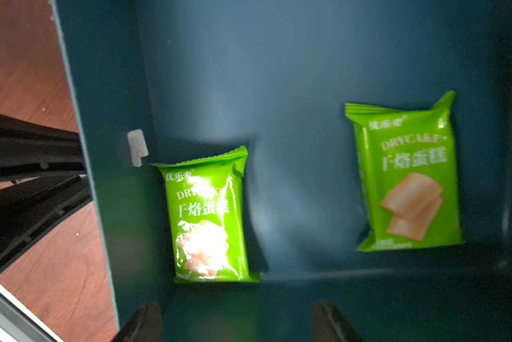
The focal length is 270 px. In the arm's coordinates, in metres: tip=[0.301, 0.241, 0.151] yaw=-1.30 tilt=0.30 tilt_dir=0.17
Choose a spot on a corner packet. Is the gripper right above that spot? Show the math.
Corner packet: pixel (209, 215)
Spot straight below the gripper: (237, 225)
Offset right in the picture: about -0.019 m
Offset up in the picture: about 0.005 m
Picture right, in the arm's axes = (cos(yaw), sin(yaw)) = (cos(-1.30), sin(-1.30)) = (0.267, -0.964)
Picture up, in the arm's axes = (-sin(yaw), cos(yaw)) = (0.964, 0.267)
Move = offset right * picture right + offset up * picture up = -0.019 * (0.267, -0.964) + 0.005 * (0.964, 0.267) = (0.000, 0.020) m
Goal = tip + move = (0.301, 0.241) + (0.000, 0.020) = (0.301, 0.261) m
Distance to move = sqrt(0.000^2 + 0.020^2) = 0.02000 m
Lined up (within 0.02 m)? 0.02000 >= 0.02, so no
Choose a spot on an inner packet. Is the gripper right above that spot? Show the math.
Inner packet: pixel (409, 174)
Spot straight below the gripper: (237, 225)
Offset right in the picture: about 0.105 m
Offset up in the picture: about 0.033 m
Picture right, in the arm's axes = (cos(yaw), sin(yaw)) = (cos(-1.30), sin(-1.30)) = (0.267, -0.964)
Picture up, in the arm's axes = (-sin(yaw), cos(yaw)) = (0.964, 0.267)
Move = offset right * picture right + offset up * picture up = 0.105 * (0.267, -0.964) + 0.033 * (0.964, 0.267) = (0.060, -0.092) m
Goal = tip + move = (0.301, 0.241) + (0.060, -0.092) = (0.361, 0.149) m
Distance to move = sqrt(0.060^2 + (-0.092)^2) = 0.110 m
Lined up (within 0.02 m)? 0.110 >= 0.02, so no
